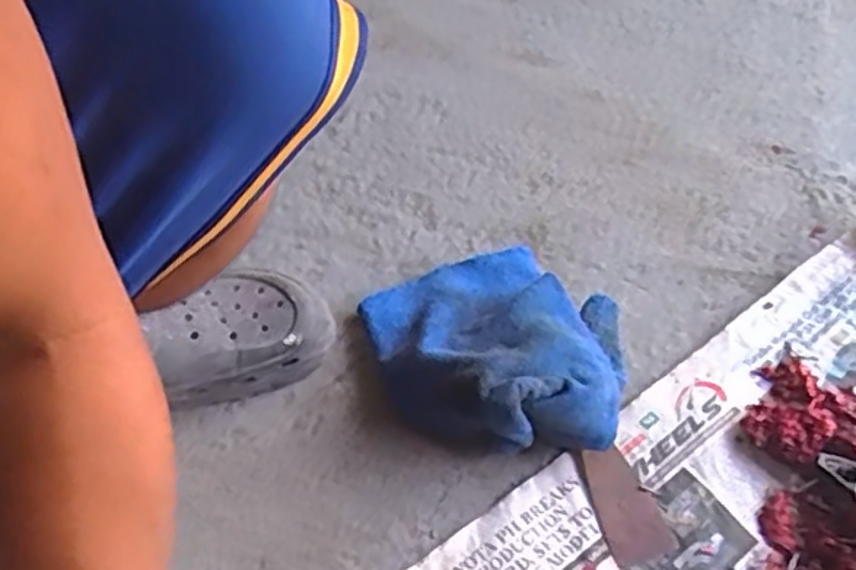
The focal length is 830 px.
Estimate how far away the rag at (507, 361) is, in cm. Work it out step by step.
Edge pixels: (370, 348), (622, 349)
Actual size: about 21.1 cm
Apparent size = sqrt((622 - 370)^2 + (349 - 348)^2) = 252 px
Distance from the camera = focal length * actual size / apparent size = 830 * 21.1 / 252 = 69.5 cm
